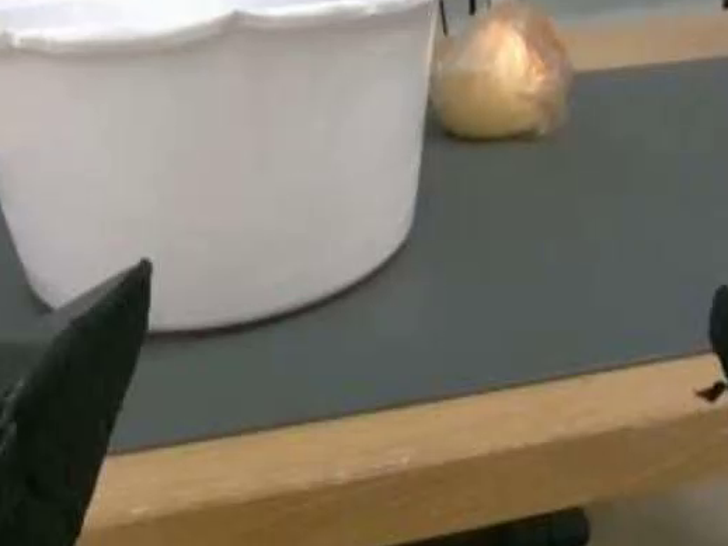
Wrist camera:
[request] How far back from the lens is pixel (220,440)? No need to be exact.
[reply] 24cm
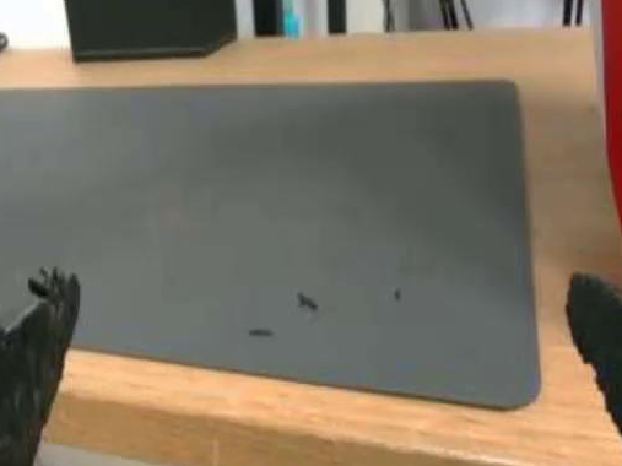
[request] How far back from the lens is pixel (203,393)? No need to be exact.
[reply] 25cm
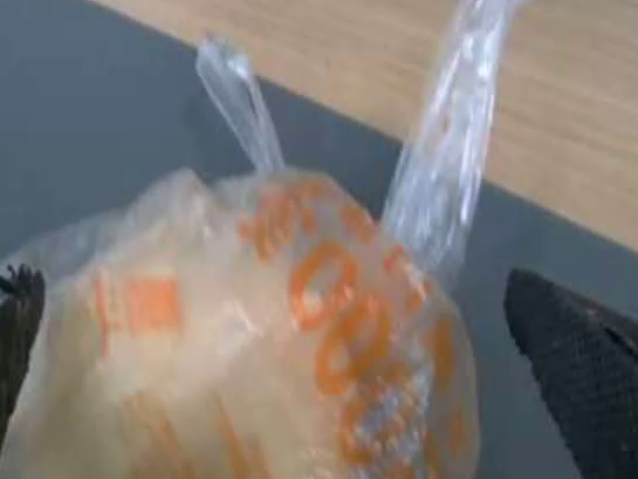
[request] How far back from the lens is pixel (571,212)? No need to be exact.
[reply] 20cm
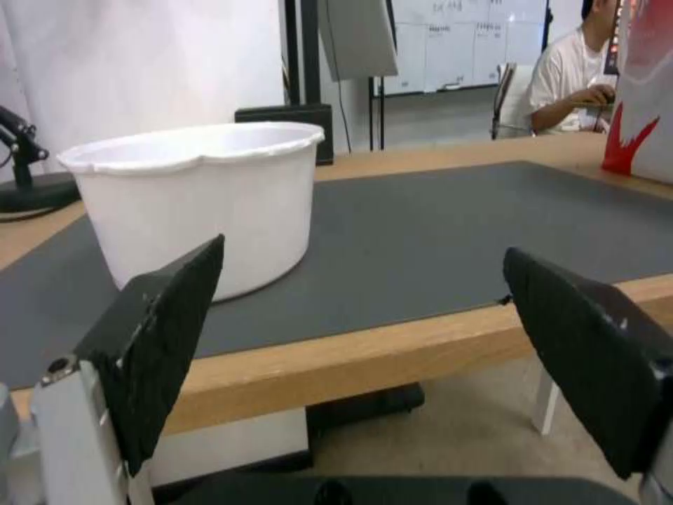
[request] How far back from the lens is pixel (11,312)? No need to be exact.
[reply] 29cm
